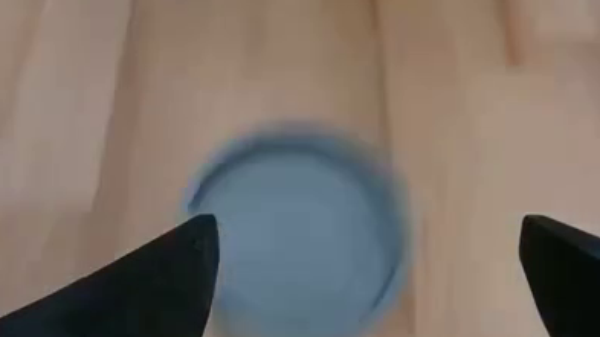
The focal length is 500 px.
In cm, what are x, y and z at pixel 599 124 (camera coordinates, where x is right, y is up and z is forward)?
(16.0, 2.4, 25.5)

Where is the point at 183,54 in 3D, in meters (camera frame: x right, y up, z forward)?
(-0.060, 0.060, 0.262)

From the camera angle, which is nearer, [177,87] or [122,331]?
[122,331]

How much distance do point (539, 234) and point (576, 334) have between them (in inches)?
0.79

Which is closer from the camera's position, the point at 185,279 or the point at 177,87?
the point at 185,279

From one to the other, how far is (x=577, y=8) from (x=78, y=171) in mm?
294

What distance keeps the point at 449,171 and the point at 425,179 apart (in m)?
0.014

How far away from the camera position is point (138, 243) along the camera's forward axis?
0.718ft

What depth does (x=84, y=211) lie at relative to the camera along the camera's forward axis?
224 mm

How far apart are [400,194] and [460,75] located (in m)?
0.080

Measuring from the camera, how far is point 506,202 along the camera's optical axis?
233 mm

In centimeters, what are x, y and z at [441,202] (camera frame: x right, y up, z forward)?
(6.7, -1.6, 23.3)

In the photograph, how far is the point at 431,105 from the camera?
10.04 inches

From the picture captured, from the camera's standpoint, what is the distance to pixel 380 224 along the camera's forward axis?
226 millimetres

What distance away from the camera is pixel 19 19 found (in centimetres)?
26.8

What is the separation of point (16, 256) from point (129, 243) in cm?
4.5

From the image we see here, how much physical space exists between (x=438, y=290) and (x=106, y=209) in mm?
150

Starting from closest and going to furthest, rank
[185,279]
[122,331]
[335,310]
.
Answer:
[122,331] → [185,279] → [335,310]

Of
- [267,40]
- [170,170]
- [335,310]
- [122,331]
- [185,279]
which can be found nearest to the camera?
[122,331]

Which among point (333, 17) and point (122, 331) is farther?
point (333, 17)

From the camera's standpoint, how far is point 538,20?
0.284 metres

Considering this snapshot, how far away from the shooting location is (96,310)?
0.067m

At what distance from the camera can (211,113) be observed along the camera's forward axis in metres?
0.248
